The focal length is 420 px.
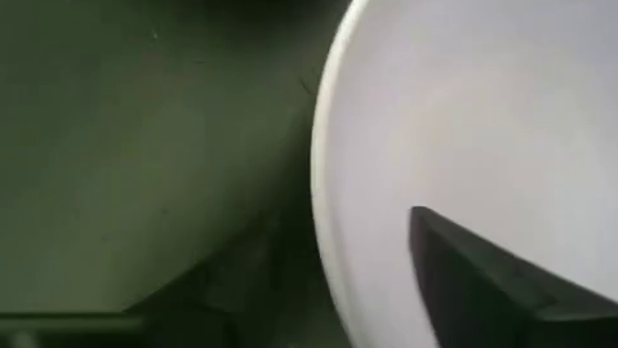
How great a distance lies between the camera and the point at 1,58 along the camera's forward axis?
5.93 inches

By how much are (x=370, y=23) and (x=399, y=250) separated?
0.221 ft

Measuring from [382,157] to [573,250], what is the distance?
0.258 feet

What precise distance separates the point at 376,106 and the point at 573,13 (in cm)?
8.1

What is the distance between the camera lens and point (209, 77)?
0.159 meters

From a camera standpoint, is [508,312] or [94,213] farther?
[94,213]

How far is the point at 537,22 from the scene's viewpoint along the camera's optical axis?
141 mm

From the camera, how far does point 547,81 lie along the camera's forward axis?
151mm

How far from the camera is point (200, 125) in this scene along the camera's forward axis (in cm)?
15.7

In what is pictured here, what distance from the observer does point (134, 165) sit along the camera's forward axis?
153 mm

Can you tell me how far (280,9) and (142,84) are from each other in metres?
0.061

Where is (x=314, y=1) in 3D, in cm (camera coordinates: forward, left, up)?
(16.6, -0.2, 7.0)

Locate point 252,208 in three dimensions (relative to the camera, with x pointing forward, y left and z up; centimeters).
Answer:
(15.7, 2.1, -1.3)

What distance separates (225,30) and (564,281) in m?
0.141

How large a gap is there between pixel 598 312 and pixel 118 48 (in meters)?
0.163

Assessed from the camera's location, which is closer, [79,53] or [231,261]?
[231,261]

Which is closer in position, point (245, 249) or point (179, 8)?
point (245, 249)

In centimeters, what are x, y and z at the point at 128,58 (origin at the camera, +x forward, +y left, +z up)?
(15.6, 6.9, 4.4)

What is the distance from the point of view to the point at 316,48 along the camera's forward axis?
165 mm

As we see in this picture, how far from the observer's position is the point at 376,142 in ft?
0.414

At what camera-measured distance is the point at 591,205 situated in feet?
0.494
